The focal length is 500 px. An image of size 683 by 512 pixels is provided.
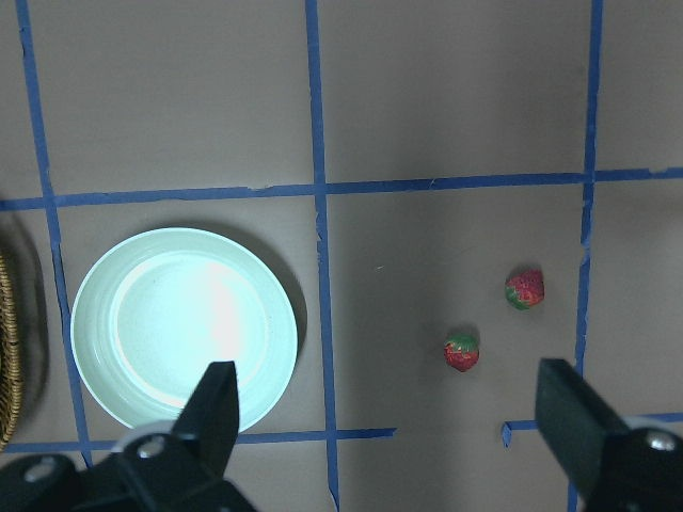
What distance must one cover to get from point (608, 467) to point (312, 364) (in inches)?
14.89

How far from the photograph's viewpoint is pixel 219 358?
1.507 feet

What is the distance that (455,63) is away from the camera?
421 mm

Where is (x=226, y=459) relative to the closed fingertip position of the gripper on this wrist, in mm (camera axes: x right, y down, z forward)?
(-44, 16, -26)

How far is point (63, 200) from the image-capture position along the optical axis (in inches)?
17.12

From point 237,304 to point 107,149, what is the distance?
0.174 m

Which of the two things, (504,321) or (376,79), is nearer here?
(376,79)

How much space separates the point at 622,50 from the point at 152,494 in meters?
0.479

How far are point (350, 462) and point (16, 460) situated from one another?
323 mm

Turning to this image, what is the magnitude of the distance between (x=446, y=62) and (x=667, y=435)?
1.231ft

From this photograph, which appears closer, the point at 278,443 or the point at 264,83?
the point at 264,83

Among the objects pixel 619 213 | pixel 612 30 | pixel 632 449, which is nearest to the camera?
pixel 632 449

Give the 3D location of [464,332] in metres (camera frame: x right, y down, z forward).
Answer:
(0.107, 0.073, 0.466)

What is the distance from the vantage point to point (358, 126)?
42.9 centimetres

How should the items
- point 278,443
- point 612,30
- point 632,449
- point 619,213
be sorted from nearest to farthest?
point 632,449
point 612,30
point 619,213
point 278,443

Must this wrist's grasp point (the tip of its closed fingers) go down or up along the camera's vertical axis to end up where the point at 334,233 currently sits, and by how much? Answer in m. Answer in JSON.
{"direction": "up", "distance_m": 0.057}

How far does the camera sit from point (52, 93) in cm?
41.8

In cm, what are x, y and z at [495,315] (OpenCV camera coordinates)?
(13.5, 5.7, 46.4)

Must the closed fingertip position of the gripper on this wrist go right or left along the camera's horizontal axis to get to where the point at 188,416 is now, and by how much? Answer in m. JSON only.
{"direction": "left", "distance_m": 0.049}

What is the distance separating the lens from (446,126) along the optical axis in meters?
0.431

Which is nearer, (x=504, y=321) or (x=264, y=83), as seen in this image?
(x=264, y=83)

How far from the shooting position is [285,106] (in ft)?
1.392

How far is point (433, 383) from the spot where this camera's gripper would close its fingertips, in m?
0.334

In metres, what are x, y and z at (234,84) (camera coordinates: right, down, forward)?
(-0.097, -0.142, 0.420)

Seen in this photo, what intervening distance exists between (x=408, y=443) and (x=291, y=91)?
345 millimetres

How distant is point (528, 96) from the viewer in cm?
42.7

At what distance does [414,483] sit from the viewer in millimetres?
494
